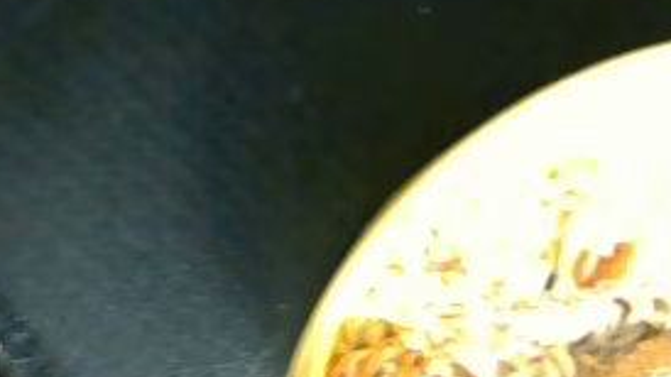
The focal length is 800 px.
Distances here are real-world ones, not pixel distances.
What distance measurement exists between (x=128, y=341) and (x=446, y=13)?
8.2cm

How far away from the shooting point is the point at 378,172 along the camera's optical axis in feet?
0.48

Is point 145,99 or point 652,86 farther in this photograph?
point 145,99

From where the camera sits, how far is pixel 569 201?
0.13 metres

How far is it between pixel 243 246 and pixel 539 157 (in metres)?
0.05

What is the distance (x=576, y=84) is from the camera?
0.10 m

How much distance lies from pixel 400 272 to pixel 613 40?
57 mm

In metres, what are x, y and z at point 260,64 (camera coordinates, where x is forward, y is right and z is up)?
(0.140, -0.013, 0.022)

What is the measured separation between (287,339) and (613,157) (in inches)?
2.53

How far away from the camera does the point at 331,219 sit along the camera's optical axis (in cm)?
14.6

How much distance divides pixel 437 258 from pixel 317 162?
0.091ft

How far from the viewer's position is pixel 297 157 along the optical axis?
143mm

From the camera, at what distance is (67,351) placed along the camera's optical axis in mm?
142

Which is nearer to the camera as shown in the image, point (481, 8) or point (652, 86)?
point (652, 86)

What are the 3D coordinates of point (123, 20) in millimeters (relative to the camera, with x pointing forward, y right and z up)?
(135, -37, 29)

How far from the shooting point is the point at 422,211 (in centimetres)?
12.5

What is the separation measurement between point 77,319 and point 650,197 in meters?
0.10

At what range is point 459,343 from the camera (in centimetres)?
13.4

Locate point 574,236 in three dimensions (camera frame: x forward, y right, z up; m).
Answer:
(0.135, 0.038, -0.008)

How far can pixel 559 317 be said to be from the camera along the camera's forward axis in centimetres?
13.6
